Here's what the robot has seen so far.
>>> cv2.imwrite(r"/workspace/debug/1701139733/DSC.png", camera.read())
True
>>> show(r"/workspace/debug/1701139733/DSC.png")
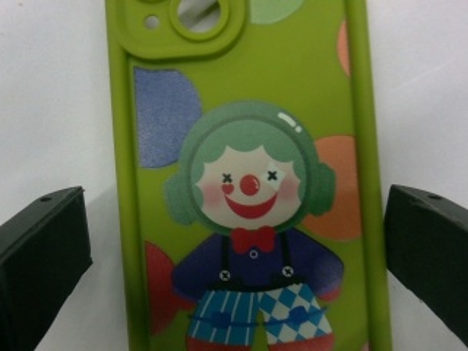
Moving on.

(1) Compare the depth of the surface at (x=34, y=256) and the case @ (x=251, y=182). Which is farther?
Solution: The case @ (x=251, y=182).
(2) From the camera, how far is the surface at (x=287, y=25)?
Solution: It's roughly 102 millimetres from the lens.
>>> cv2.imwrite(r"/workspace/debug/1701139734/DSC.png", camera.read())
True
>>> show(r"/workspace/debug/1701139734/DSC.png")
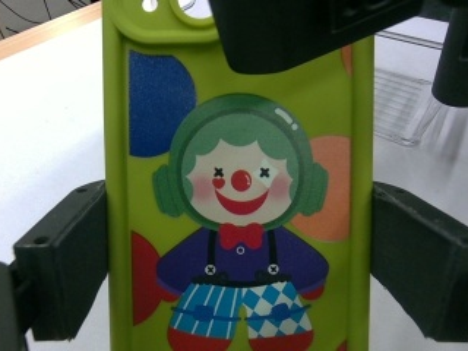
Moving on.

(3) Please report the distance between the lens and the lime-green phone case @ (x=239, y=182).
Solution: The lime-green phone case @ (x=239, y=182) sits about 82 millimetres away.
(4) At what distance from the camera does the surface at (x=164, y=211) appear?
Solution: That's 81 millimetres.
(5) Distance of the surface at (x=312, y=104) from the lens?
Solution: Roughly 82 millimetres.
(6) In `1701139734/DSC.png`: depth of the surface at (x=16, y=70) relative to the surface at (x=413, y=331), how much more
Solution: About 137 millimetres further away.
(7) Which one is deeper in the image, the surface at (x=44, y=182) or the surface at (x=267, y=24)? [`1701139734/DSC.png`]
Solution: The surface at (x=44, y=182) is deeper.
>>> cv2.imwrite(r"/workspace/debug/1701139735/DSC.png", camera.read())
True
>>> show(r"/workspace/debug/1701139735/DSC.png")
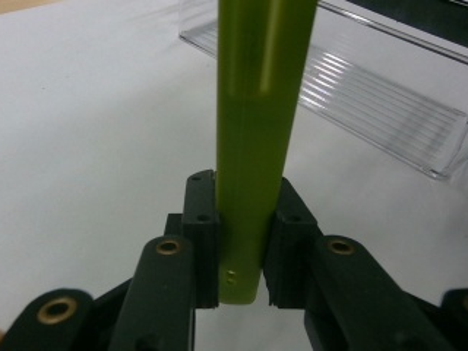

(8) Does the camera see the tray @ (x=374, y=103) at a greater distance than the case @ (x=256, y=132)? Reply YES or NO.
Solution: YES
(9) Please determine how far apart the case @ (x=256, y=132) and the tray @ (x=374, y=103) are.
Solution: About 240 millimetres, straight-line.
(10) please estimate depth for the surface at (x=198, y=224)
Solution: I'd say 75 millimetres.
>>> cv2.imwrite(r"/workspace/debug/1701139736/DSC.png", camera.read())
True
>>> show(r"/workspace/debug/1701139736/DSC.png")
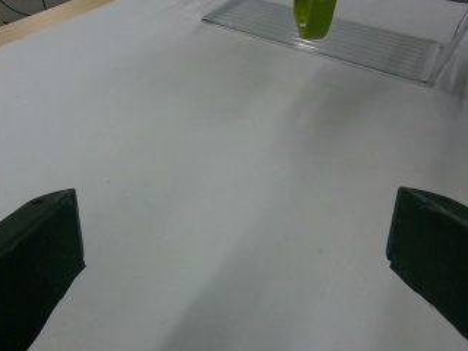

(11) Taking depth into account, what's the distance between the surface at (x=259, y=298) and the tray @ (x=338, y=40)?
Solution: About 298 millimetres, straight-line.
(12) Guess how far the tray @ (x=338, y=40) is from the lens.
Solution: The tray @ (x=338, y=40) sits about 351 millimetres away.
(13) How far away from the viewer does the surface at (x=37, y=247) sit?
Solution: It's about 66 millimetres away.
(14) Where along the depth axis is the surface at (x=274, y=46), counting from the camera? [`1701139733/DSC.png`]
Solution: The camera is 101 millimetres from the surface at (x=274, y=46).
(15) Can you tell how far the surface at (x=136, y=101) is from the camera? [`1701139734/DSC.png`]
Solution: Close to 79 millimetres.
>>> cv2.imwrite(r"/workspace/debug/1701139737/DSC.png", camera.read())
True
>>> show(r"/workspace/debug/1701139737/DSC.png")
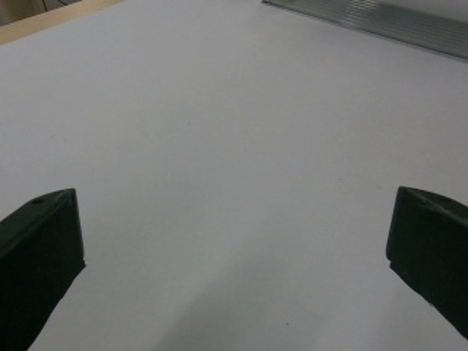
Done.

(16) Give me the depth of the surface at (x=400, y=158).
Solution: 232 millimetres or so.
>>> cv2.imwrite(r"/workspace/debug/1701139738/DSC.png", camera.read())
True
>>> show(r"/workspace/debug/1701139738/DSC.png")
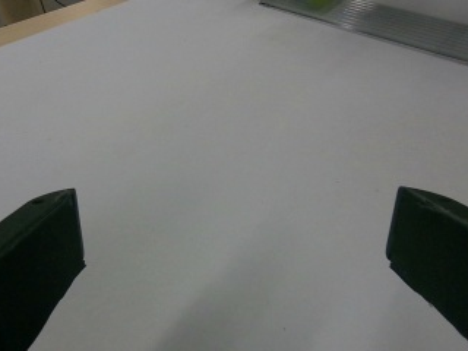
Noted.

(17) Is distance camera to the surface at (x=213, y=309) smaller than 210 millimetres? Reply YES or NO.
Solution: YES
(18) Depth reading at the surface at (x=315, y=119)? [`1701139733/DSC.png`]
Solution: 102 millimetres from the camera.
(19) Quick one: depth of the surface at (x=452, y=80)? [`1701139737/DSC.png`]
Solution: About 310 millimetres from the camera.
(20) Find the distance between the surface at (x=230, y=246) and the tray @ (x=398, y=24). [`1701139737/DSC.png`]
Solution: Roughly 349 millimetres.
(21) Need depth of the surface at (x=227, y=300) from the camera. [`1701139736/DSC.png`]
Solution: The surface at (x=227, y=300) sits about 161 millimetres away.
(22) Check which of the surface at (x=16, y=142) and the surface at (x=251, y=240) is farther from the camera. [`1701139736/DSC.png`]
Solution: The surface at (x=16, y=142).
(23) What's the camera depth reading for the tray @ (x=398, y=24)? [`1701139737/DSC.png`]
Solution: About 376 millimetres from the camera.
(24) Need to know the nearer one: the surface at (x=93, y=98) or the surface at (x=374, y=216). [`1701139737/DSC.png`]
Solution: The surface at (x=374, y=216) sits closer.
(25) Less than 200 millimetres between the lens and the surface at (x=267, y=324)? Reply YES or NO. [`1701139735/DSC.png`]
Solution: YES
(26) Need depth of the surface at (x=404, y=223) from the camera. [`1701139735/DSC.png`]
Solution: Close to 200 millimetres.
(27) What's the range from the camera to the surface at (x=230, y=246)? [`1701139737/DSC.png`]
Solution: Roughly 173 millimetres from the viewpoint.
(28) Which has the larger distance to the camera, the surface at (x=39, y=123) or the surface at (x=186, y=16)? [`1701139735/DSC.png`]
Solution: The surface at (x=186, y=16) is farther.
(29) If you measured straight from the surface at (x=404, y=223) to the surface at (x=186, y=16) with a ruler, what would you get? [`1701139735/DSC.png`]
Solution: Looks like 283 millimetres.
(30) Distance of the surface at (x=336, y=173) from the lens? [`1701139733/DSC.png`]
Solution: 101 millimetres, roughly.
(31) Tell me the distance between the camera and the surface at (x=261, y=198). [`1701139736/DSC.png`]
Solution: Maybe 206 millimetres.
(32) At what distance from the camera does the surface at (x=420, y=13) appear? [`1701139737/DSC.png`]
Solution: The surface at (x=420, y=13) sits about 397 millimetres away.
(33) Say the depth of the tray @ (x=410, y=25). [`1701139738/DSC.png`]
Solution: It's about 378 millimetres away.
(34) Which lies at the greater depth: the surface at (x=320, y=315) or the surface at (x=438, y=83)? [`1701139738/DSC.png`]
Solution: My answer is the surface at (x=438, y=83).
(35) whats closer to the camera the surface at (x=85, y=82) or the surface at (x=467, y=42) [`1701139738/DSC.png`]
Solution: The surface at (x=85, y=82) is closer to the camera.
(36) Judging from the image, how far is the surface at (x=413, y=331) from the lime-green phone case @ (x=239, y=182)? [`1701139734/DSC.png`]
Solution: Looks like 139 millimetres.
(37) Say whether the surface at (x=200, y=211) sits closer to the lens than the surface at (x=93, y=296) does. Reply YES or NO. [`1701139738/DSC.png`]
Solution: NO
